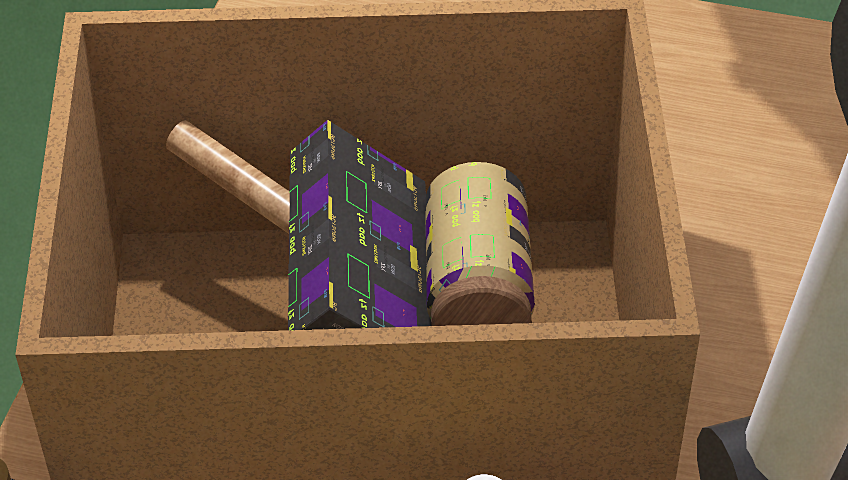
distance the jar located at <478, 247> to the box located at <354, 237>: 0.08 metres
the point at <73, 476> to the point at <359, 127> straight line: 0.34 metres
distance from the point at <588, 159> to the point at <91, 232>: 0.37 metres
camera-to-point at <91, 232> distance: 1.27 metres
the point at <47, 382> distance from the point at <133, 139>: 0.30 metres
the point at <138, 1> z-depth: 2.80 metres
